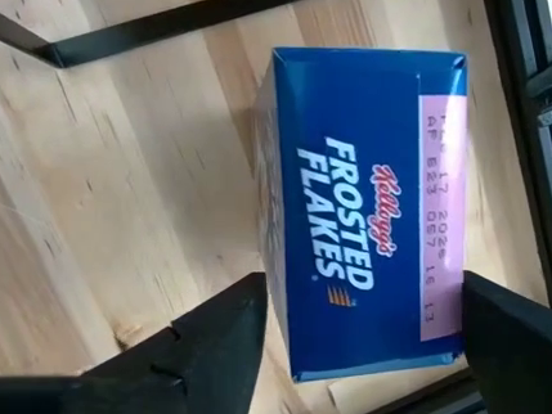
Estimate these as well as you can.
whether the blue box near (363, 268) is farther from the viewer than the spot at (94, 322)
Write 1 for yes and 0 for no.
0
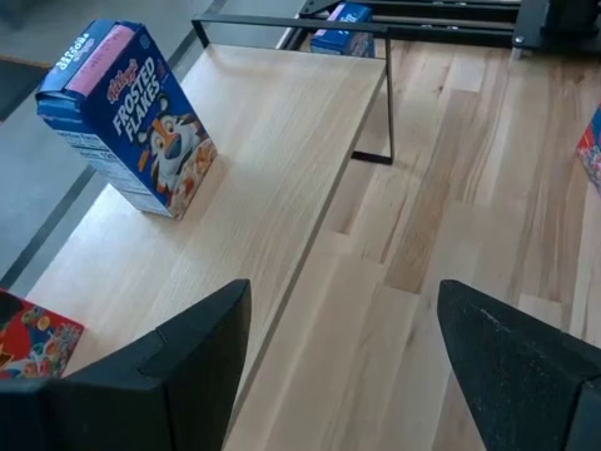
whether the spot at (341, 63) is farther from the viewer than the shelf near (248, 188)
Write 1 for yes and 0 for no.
1
